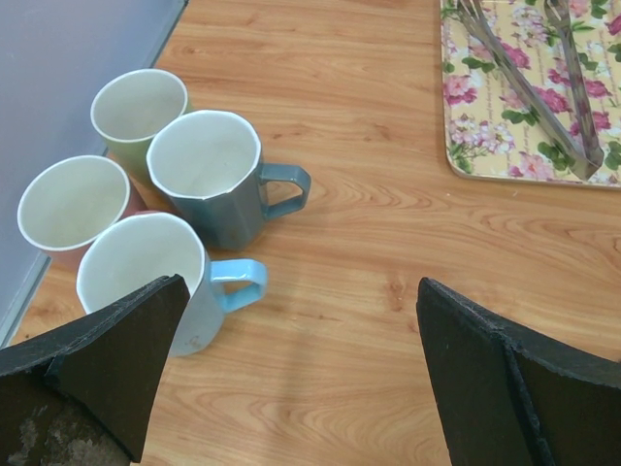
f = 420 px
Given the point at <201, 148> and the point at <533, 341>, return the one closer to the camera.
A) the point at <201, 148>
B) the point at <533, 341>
B

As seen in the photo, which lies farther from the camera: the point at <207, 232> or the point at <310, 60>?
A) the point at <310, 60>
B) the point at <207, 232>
A

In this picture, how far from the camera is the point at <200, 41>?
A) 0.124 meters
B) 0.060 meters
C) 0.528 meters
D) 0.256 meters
C

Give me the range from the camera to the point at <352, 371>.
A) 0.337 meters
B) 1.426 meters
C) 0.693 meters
A

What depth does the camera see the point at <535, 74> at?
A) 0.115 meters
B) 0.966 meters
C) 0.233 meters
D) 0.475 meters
D

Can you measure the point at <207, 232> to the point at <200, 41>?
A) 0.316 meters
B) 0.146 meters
A

